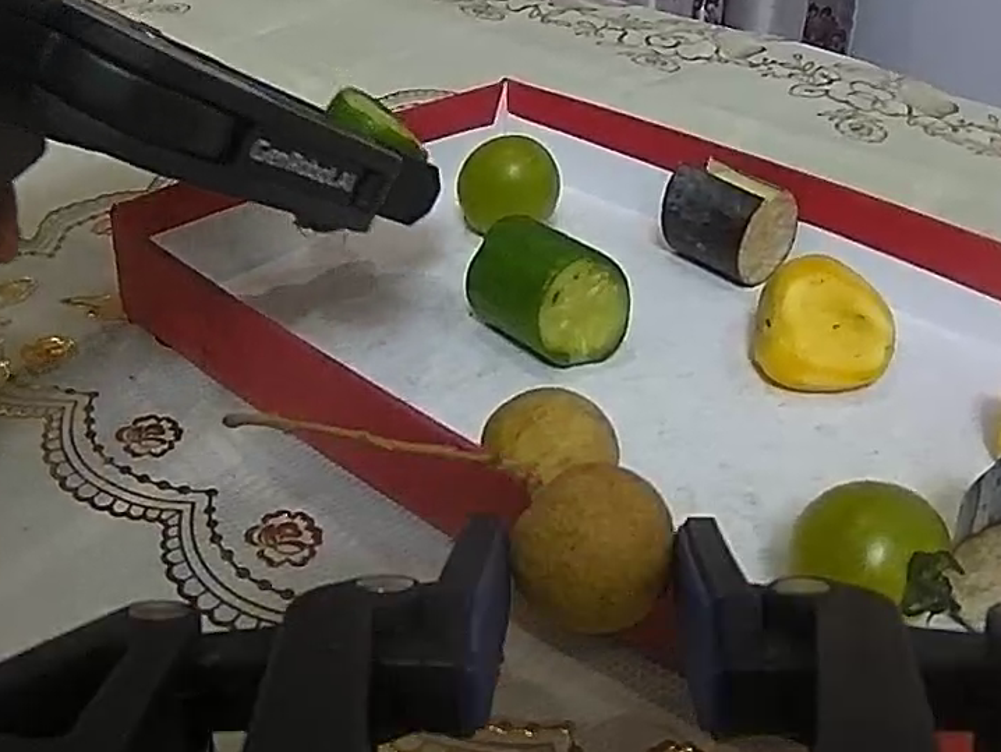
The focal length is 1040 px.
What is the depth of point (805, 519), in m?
0.21
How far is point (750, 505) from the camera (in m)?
0.25
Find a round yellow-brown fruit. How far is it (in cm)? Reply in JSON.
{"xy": [593, 537], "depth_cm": 13.5}
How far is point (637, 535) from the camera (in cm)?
13.6
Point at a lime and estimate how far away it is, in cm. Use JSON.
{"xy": [856, 532], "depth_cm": 20.1}
